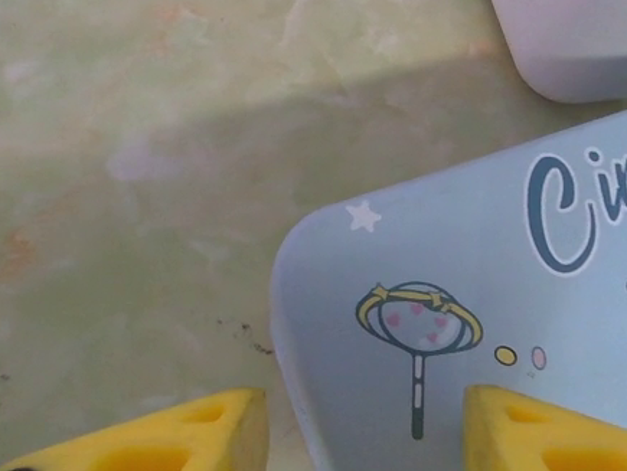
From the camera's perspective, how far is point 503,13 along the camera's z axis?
0.649 feet

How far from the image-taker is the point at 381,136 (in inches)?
7.51

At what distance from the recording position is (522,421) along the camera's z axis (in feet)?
0.256

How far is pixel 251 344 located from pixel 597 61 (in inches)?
5.49

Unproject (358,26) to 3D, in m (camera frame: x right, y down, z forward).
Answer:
(0.016, -0.076, 0.202)

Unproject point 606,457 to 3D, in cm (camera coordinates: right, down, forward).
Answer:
(3.7, 2.8, 6.9)

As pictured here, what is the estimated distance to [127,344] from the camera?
0.163 meters

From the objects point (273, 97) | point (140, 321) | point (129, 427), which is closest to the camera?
point (129, 427)

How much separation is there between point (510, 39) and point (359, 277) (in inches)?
5.63

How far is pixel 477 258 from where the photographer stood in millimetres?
100

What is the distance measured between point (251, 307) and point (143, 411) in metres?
0.040

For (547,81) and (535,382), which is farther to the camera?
(547,81)

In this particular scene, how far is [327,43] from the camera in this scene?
0.650ft

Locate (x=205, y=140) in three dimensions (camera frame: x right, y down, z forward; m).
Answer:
(-0.034, -0.030, 0.182)

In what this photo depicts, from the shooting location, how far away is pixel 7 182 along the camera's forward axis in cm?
17.1

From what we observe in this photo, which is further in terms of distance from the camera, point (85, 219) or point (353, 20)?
point (353, 20)

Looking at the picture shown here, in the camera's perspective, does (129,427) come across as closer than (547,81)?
Yes

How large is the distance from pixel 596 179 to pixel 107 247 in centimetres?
13.2

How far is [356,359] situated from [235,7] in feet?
0.487

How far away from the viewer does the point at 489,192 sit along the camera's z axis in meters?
0.104

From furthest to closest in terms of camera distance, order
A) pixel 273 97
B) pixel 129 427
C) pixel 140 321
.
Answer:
pixel 273 97
pixel 140 321
pixel 129 427

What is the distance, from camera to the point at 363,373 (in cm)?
9.3

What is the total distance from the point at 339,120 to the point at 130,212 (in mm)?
73
